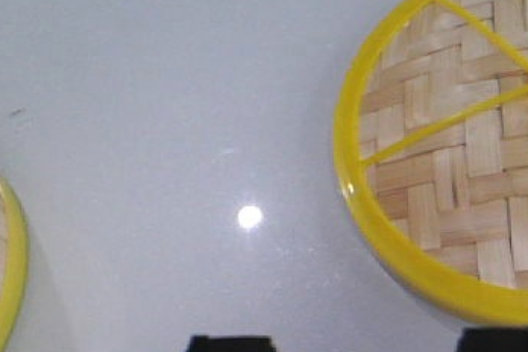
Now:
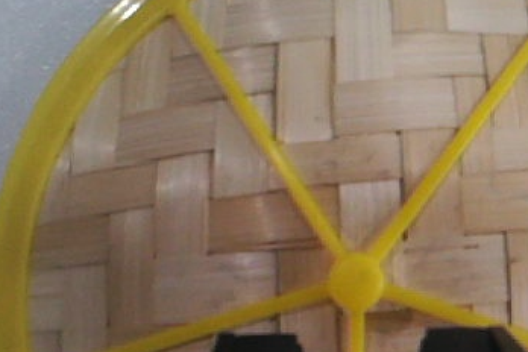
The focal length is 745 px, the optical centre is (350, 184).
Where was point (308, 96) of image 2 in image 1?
[511, 17]
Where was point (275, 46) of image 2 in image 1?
[491, 2]
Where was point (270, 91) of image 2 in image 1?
[491, 18]
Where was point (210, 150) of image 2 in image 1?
[459, 44]
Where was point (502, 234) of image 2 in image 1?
out of view
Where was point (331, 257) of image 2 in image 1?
out of view
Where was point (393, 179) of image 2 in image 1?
out of view
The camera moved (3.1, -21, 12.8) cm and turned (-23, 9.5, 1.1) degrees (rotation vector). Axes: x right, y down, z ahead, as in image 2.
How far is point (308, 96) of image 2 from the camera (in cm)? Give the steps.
Match in image 1: (511, 17)
Lens distortion: small
With the camera's turn undone = (511, 17) rotated by (23, -9.5, -1.1) degrees = (395, -344)
Disparity in y = -344 - 96 = -440 px
Pixels from centre = -344 - 184 = -528 px
Depth = (focal length * move down - pixels from centre * move ahead) / disparity = (745 * (-21) - (-528) * 12.8) / (-440) = (-15645 - (-6758.4)) / (-440) = -8886.6 / (-440) = 20.2 cm
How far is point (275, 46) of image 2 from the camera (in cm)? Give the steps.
Match in image 1: (491, 2)
Lens distortion: small
With the camera's turn undone = (491, 2) rotated by (23, -9.5, -1.1) degrees = (373, -367)
Disparity in y = -367 - 46 = -413 px
Pixels from centre = -367 - 184 = -551 px
Depth = (focal length * move down - pixels from centre * move ahead) / disparity = (745 * (-21) - (-551) * 12.8) / (-413) = (-15645 - (-7052.8)) / (-413) = -8592.2 / (-413) = 20.8 cm
